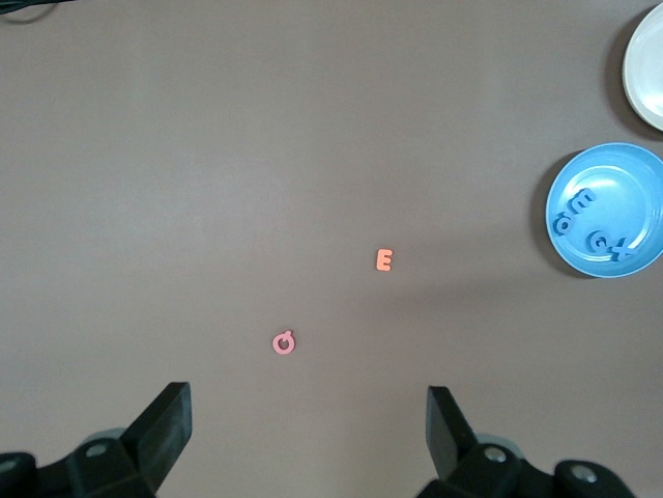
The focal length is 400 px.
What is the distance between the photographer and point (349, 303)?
623 mm

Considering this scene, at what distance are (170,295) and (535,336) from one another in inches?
22.60

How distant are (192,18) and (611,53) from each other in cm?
62.3

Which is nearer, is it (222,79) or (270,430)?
(222,79)

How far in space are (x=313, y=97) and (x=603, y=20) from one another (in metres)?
0.44

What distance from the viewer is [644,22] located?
566 mm

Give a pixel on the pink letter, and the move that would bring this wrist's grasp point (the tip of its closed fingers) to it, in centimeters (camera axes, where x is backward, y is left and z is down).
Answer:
[285, 341], offset (-46.0, 6.6, 7.5)

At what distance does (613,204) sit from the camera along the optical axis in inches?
23.75

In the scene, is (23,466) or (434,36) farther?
(434,36)

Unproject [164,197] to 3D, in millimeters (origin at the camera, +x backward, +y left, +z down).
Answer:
(-609, 260, -85)

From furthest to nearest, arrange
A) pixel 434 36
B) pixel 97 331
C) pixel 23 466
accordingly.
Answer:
pixel 97 331, pixel 434 36, pixel 23 466

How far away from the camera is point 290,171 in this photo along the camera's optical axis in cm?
60.6

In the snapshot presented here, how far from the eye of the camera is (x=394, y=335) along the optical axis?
2.059ft

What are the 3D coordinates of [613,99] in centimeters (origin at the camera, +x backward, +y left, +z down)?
(-59.6, -41.8, -23.1)

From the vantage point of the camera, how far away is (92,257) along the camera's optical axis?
0.62 m

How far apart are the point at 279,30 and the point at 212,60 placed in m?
0.11

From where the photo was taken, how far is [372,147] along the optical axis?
1.977ft

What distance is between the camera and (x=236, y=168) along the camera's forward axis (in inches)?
23.83
